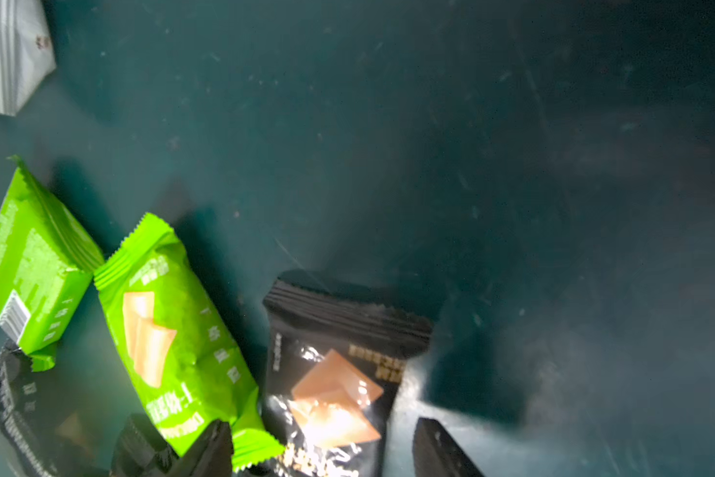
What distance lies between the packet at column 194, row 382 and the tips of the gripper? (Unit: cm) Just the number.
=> 4.1
